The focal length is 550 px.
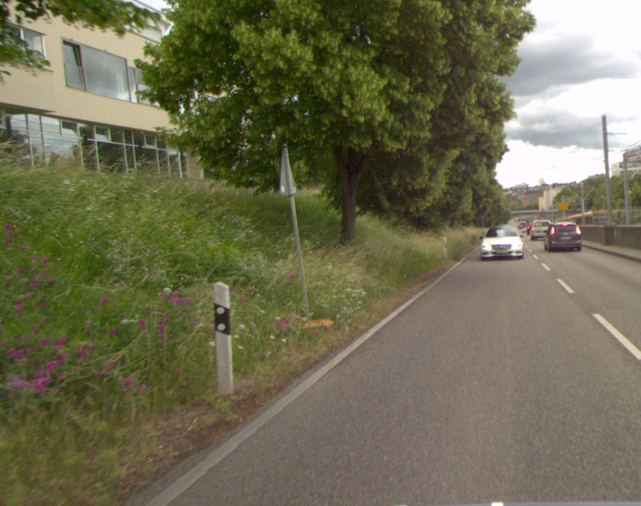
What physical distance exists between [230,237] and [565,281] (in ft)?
27.8

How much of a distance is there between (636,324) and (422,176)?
7.82m

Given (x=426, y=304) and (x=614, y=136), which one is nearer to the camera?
(x=426, y=304)

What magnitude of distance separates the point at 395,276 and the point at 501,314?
203 inches

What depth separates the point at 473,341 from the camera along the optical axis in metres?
7.70

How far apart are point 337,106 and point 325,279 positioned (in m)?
4.22

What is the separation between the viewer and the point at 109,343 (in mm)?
6303

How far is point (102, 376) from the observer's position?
5.49 meters

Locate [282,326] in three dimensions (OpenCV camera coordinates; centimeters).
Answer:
(-38, 100, 823)

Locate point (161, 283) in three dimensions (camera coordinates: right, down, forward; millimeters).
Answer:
(-2048, 419, 9093)

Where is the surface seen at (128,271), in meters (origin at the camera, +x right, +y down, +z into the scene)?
(-2.52, 0.24, 9.31)

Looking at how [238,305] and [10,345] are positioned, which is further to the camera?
[238,305]

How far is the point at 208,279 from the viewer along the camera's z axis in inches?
377

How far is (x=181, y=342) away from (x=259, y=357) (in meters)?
1.08

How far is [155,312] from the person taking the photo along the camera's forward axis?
716 centimetres

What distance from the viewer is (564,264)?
19522 millimetres

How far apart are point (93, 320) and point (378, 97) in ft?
28.5

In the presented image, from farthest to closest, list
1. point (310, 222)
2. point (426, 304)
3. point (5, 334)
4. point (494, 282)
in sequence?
point (310, 222)
point (494, 282)
point (426, 304)
point (5, 334)

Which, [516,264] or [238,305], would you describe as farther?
[516,264]

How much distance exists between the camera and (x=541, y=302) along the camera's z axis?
35.6 ft

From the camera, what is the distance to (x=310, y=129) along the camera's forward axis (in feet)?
43.6

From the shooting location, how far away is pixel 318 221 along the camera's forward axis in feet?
69.7

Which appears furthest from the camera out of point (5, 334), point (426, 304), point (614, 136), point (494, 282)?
point (614, 136)
